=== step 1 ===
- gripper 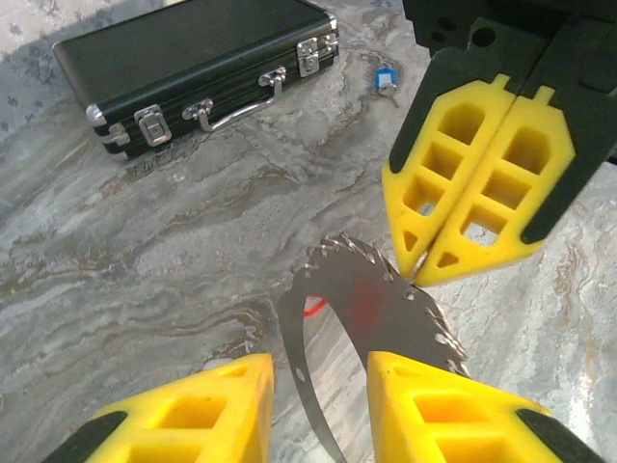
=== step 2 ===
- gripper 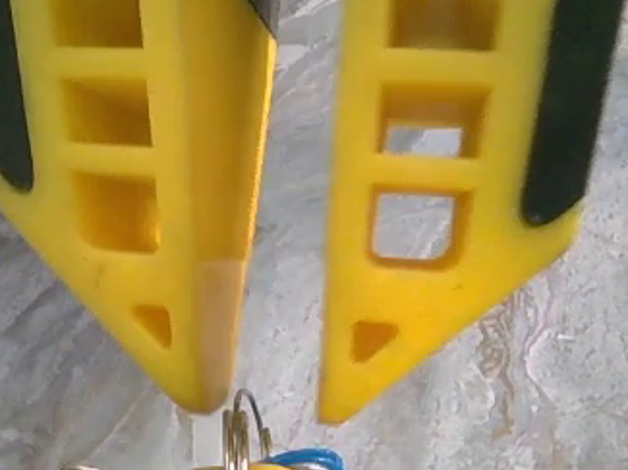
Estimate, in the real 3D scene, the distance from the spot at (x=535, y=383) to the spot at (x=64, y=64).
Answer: 24.6 cm
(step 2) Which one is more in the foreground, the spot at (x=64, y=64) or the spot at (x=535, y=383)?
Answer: the spot at (x=64, y=64)
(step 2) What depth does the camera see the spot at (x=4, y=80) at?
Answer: 8.1 cm
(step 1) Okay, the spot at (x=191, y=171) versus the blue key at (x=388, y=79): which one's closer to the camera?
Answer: the spot at (x=191, y=171)
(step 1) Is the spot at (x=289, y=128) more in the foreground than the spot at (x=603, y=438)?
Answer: no
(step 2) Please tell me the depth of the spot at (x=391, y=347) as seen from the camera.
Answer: 8.7 cm
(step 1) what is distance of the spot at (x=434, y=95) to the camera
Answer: 11.0 cm
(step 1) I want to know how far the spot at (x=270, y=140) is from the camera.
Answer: 41.5 cm
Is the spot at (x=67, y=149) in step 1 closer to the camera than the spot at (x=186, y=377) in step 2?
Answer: no
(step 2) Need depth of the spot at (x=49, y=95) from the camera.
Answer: 8.1 cm
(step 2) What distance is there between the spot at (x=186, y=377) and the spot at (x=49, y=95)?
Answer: 3.7 cm
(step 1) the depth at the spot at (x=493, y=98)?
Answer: 10.2 cm
